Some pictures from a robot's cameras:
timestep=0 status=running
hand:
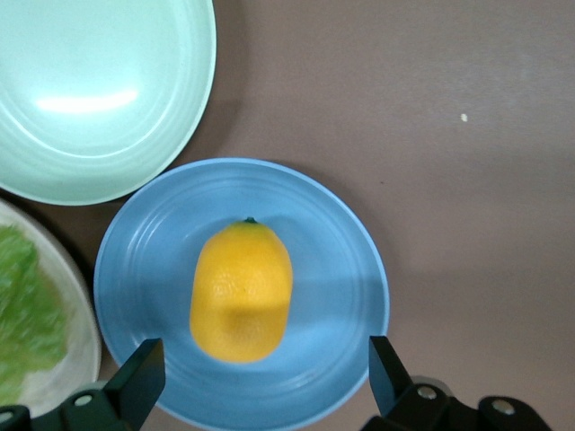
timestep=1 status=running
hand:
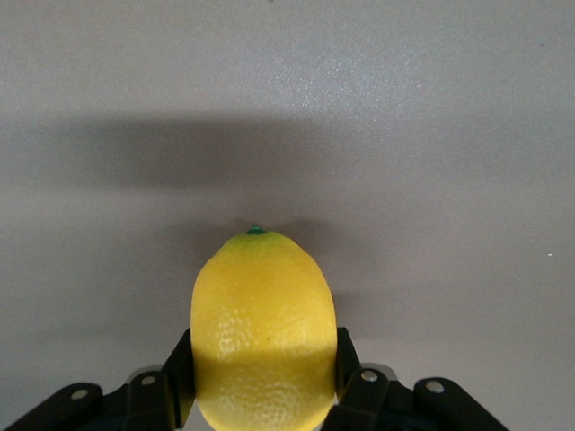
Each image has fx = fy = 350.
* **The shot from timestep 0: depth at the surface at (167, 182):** 0.22 meters.
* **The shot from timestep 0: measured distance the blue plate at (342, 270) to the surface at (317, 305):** 0.03 meters.
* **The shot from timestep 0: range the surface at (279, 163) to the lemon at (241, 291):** 0.09 meters.
